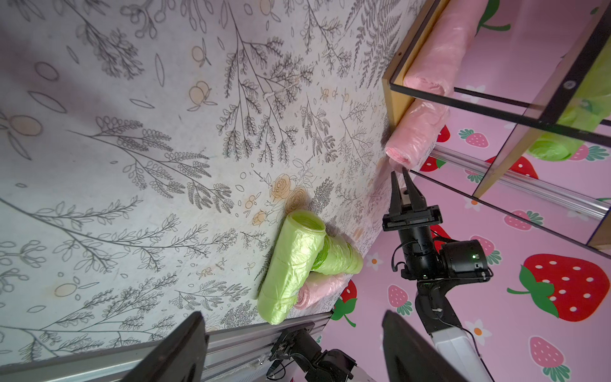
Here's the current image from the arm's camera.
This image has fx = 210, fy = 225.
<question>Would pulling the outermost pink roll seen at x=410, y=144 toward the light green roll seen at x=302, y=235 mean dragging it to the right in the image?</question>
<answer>no</answer>
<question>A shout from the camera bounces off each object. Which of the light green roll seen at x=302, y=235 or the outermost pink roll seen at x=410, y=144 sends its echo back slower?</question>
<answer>the outermost pink roll</answer>
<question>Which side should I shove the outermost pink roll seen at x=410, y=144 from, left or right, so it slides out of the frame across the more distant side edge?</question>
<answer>right</answer>
